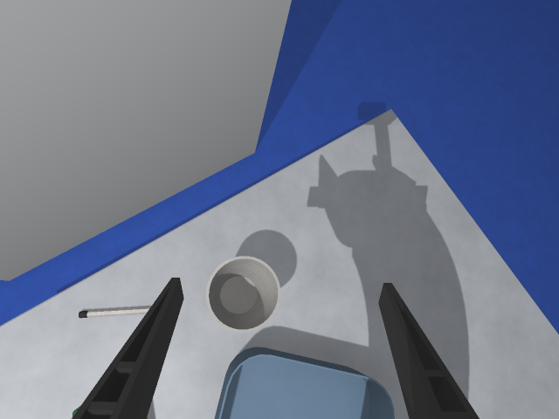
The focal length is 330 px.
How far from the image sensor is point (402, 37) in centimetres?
169.2

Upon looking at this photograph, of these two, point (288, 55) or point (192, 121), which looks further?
point (288, 55)

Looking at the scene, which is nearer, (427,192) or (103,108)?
(427,192)

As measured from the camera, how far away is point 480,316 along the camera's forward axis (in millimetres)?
504

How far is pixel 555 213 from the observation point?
156.6 centimetres

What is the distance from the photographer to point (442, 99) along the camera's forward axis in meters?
1.630

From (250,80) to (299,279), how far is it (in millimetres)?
595

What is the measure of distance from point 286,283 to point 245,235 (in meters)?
0.089

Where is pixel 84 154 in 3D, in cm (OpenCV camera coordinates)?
(-43.7, -12.2, 73.4)

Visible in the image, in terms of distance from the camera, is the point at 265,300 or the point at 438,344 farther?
the point at 438,344

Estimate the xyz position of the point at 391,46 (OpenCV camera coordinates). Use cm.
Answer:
(56.8, -82.5, 166.2)

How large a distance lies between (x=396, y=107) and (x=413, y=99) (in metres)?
0.112

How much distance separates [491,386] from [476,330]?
7.8 cm

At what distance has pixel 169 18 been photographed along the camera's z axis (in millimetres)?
545

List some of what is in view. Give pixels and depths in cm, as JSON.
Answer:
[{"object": "pencil", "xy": [113, 312], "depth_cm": 41.1}, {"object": "cup", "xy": [243, 294], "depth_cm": 44.8}]

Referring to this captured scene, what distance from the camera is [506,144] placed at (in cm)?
162.4

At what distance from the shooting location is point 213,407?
410 millimetres

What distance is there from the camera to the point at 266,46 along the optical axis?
77.0 cm
